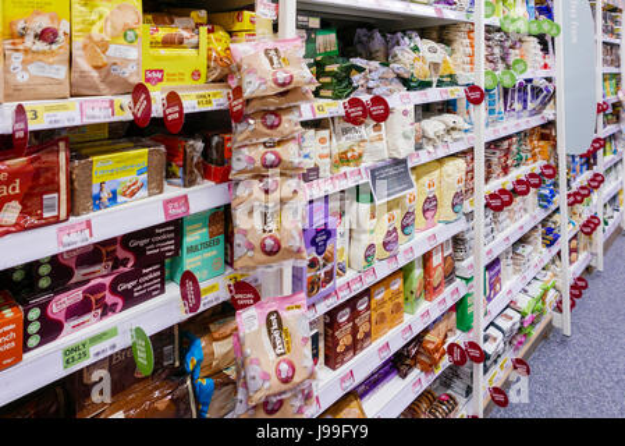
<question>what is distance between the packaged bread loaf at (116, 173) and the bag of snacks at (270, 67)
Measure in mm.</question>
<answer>About 256 mm</answer>
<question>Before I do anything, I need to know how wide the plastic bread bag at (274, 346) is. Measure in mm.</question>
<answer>About 102 mm</answer>
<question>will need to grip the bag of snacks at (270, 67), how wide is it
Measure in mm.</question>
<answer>About 101 mm</answer>
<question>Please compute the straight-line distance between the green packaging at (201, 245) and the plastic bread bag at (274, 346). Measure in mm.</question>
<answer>About 193 mm</answer>
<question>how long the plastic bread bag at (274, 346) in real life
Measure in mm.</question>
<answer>About 150 mm</answer>
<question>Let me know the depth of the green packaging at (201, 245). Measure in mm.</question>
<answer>About 1076 mm</answer>
